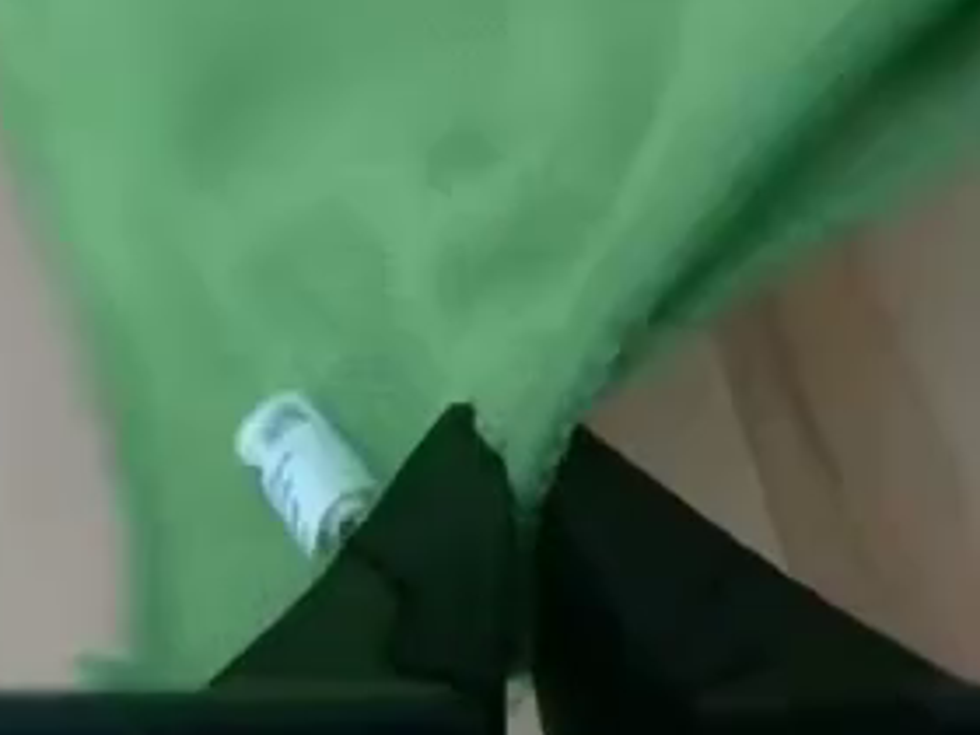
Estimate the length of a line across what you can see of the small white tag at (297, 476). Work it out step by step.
True span: about 1.3 cm
Edges: (268, 496), (349, 442)
Apparent span = sqrt((349 - 268)^2 + (496 - 442)^2) = 97 px
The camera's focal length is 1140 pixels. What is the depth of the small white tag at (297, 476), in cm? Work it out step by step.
Depth = focal length * true span / apparent span = 1140 * 1.3 / 97 = 15.3 cm
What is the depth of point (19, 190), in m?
0.20
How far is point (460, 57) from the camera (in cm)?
15.8
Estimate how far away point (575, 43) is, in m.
0.15
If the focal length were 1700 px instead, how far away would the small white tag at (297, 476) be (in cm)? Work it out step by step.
Depth = focal length * true span / apparent span = 1700 * 1.3 / 97 = 22.8 cm
